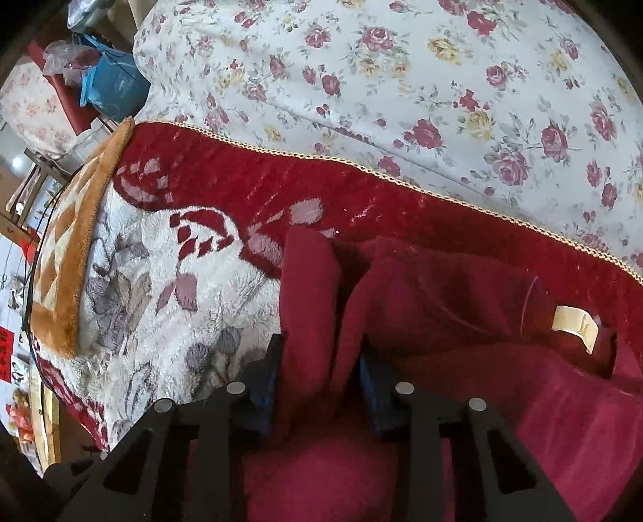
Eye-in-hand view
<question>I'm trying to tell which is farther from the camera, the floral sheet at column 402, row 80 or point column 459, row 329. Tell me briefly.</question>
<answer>Probably the floral sheet at column 402, row 80.</answer>
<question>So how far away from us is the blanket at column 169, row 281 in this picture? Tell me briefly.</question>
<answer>Somewhere near 241mm.</answer>
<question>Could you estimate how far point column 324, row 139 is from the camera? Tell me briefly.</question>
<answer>Approximately 223mm.</answer>
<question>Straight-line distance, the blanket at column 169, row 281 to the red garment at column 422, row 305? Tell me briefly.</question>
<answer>The distance is about 252mm.</answer>
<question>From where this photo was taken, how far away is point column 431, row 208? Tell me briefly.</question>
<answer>About 187mm.</answer>
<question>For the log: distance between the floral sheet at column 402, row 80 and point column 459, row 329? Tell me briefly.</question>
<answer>Looks like 187mm.</answer>
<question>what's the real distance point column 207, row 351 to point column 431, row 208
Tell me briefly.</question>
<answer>Looks like 210mm.</answer>
